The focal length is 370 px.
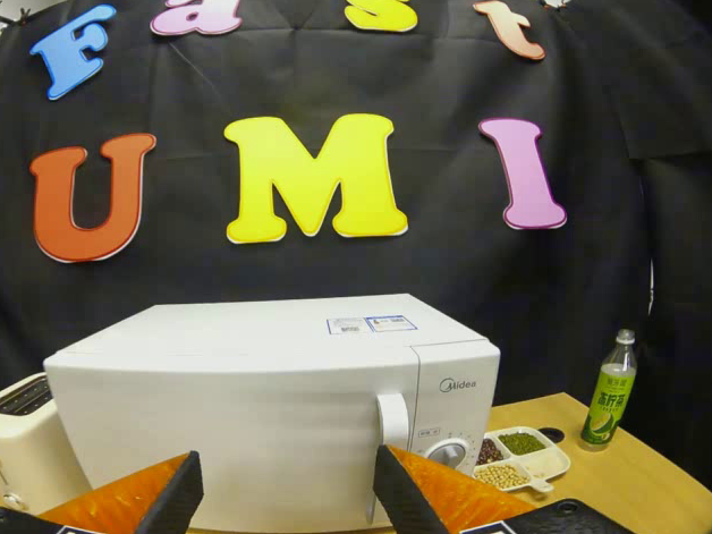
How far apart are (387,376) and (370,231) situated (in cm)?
44.8

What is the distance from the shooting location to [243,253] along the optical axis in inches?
25.10

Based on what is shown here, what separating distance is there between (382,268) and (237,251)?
0.271 m

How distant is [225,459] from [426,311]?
284mm

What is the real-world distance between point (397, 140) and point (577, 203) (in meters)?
0.440

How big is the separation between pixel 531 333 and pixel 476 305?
0.534 feet

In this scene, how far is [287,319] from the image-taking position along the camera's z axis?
0.403 m

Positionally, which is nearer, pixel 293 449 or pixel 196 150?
pixel 293 449

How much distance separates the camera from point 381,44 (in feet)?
2.201

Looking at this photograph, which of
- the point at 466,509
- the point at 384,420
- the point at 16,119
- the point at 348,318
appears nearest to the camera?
the point at 466,509

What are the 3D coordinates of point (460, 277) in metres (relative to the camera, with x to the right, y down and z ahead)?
(0.207, 0.019, 0.694)

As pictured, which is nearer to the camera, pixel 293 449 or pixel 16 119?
pixel 293 449

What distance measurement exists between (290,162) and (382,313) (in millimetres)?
402

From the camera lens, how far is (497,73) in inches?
27.66

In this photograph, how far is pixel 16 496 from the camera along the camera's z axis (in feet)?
0.551

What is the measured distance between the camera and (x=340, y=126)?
673mm

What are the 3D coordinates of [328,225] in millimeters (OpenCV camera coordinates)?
(-50, -89, 667)

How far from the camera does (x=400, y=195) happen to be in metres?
0.688

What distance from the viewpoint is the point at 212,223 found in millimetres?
626

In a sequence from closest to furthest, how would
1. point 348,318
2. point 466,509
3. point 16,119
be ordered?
1. point 466,509
2. point 348,318
3. point 16,119

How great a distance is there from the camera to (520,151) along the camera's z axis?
702 mm

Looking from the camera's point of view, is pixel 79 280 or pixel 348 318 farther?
pixel 79 280

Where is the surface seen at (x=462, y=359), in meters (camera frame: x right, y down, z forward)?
(0.085, 0.079, 0.267)
